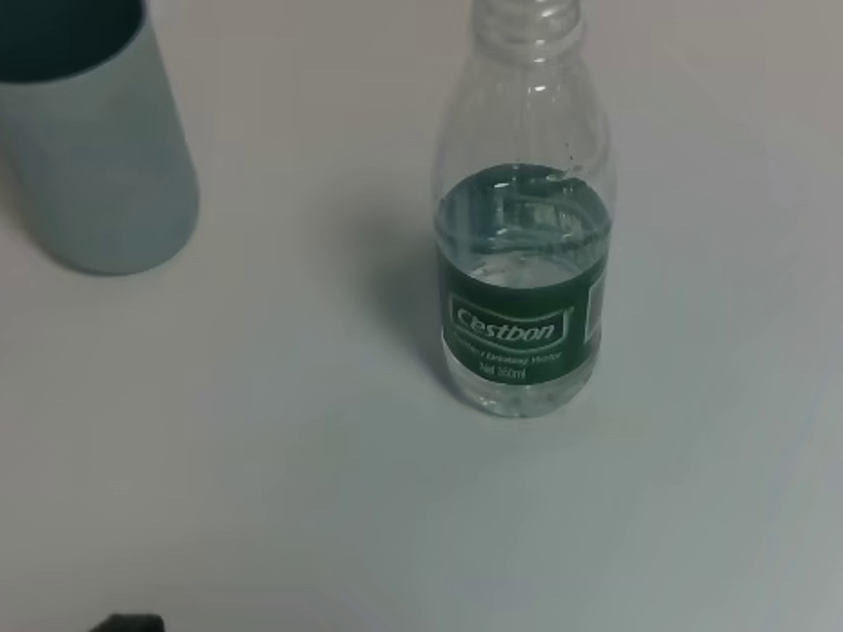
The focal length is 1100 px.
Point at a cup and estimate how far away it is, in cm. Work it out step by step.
Location: (124, 167)
Opposite edges: (0, 149), (172, 99)
Apparent size = sqrt((172 - 0)**2 + (149 - 99)**2) = 179 px
Physical size ~ 6.3 cm
Distance = focal length * physical size / apparent size = 1100 * 6.3 / 179 = 38.7 cm
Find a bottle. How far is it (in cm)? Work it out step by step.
Location: (524, 169)
Opposite edges: (435, 207), (613, 207)
Apparent size = 613 - 435 = 178 px
Physical size ~ 5.7 cm
Distance = focal length * physical size / apparent size = 1100 * 5.7 / 178 = 35.2 cm
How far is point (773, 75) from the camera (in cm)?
55.9
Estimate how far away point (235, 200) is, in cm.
48.8
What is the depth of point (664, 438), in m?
0.424
